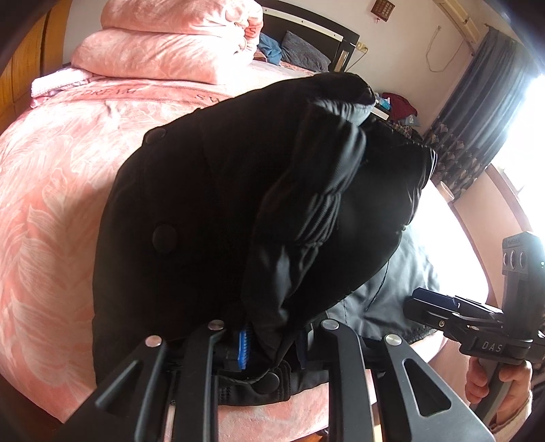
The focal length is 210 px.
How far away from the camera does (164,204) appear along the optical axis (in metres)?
0.100

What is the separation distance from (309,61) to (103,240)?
1681 mm

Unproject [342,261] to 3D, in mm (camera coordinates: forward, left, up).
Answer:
(75, -27, -12)

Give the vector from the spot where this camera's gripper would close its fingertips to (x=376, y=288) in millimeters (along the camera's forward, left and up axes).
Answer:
(49, -102, -21)

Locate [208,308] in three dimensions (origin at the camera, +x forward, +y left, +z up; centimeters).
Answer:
(10.8, 3.6, -4.4)

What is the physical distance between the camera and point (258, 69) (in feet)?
2.581

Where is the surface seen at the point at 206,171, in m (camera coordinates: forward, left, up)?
(0.097, 0.032, 0.029)

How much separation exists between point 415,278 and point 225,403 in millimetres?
236

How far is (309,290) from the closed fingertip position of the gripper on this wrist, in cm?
5.5

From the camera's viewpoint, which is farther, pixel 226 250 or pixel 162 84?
pixel 162 84

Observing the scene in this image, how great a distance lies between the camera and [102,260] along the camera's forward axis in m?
0.111

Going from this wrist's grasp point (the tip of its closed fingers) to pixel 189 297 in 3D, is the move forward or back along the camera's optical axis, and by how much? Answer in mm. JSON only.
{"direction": "back", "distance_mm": 23}

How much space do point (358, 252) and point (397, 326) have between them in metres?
0.158

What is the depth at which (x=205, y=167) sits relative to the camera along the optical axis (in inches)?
3.81

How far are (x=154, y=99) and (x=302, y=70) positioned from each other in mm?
1242

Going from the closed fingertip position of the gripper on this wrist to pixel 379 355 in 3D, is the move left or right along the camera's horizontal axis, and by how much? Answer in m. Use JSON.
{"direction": "right", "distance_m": 0.039}

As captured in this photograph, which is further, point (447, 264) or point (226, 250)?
point (447, 264)

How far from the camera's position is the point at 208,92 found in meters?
0.441

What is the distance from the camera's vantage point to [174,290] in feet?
0.349

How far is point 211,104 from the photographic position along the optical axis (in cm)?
39.4

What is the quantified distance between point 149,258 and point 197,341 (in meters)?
0.064

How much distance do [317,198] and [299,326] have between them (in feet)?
0.171

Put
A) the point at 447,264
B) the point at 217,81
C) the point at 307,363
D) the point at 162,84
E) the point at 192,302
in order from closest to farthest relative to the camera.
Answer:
the point at 307,363 → the point at 192,302 → the point at 447,264 → the point at 162,84 → the point at 217,81

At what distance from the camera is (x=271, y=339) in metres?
0.083

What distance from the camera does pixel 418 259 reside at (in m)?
0.221

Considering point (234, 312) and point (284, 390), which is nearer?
point (234, 312)

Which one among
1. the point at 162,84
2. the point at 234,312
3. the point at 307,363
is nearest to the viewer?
the point at 307,363
